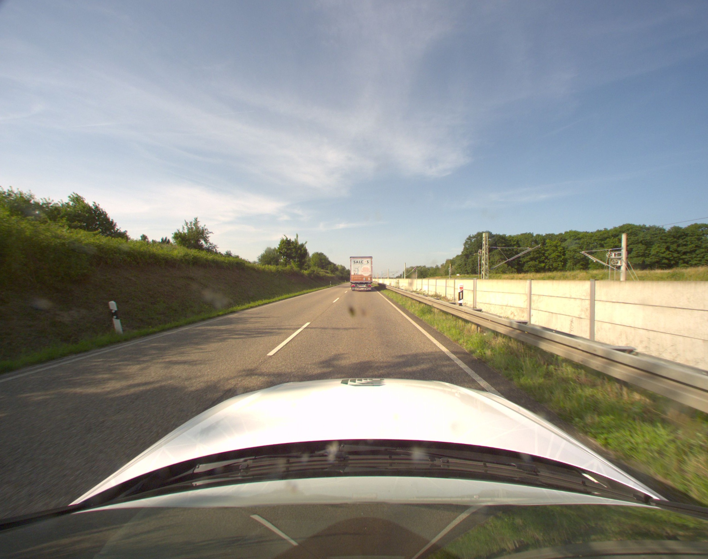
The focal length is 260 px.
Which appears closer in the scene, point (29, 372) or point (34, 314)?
point (29, 372)

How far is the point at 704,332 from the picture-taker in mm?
9093

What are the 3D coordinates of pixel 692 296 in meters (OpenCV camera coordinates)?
(11.84, 0.63, 9.39)

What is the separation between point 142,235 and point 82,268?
274 ft

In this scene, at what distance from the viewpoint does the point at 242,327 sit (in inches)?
332

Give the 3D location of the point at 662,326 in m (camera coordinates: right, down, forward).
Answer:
(11.87, 1.89, 10.37)

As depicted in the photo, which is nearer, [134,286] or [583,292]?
[134,286]

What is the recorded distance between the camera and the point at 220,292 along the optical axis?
1765 cm

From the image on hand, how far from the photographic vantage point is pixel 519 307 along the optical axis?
19307mm

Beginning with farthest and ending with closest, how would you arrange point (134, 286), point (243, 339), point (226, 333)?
point (134, 286) → point (226, 333) → point (243, 339)

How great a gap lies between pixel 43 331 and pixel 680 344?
20693mm

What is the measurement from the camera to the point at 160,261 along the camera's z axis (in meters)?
15.8

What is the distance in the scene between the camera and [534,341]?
426cm

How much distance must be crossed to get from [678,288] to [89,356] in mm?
17907

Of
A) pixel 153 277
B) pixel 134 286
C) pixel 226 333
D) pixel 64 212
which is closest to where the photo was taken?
pixel 226 333

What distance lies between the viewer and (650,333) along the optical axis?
10.8 meters

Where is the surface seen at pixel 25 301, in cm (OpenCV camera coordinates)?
(-992, 70, 789)

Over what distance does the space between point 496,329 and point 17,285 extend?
1380cm

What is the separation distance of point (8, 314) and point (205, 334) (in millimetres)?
5205

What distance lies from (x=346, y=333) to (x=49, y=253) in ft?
35.7

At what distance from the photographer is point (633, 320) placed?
37.6 ft

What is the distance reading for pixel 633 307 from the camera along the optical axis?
1147 centimetres

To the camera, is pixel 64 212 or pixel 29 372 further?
pixel 64 212
